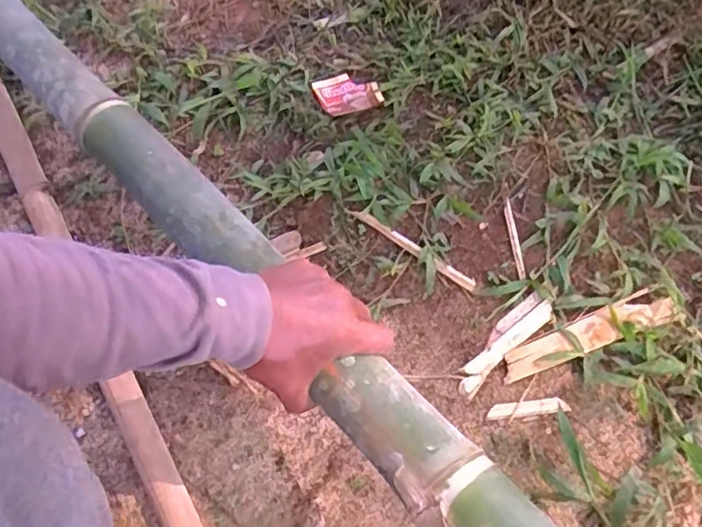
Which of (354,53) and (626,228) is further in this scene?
(354,53)

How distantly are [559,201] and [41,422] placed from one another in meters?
0.63

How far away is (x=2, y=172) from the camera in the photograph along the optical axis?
762 millimetres

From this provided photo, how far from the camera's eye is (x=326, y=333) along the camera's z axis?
0.44 meters

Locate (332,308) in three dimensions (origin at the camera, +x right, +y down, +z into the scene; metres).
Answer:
(-0.014, 0.034, 0.448)

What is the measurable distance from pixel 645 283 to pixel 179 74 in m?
0.67

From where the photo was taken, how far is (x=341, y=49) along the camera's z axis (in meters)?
0.90

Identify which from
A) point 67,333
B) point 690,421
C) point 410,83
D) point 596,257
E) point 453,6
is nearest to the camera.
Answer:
point 67,333

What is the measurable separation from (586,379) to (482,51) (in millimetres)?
505

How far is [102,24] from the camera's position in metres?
0.88

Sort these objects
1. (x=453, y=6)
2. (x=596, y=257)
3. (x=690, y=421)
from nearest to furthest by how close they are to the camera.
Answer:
1. (x=690, y=421)
2. (x=596, y=257)
3. (x=453, y=6)

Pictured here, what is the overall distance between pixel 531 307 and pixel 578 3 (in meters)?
0.57

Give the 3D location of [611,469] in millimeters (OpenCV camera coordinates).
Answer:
(263, 208, 596)

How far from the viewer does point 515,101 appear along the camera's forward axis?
0.82 meters

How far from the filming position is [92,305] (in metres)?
0.34

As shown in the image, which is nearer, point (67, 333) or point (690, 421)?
point (67, 333)

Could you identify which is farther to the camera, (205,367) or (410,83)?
(410,83)

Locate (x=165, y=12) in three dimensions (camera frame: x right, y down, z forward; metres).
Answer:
(-0.290, -0.393, 0.925)

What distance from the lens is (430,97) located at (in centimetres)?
84.3

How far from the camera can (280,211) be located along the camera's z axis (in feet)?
2.40

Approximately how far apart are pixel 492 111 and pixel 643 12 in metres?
0.36

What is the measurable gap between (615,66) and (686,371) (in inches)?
18.92

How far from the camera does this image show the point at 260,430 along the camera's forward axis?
60.4 centimetres
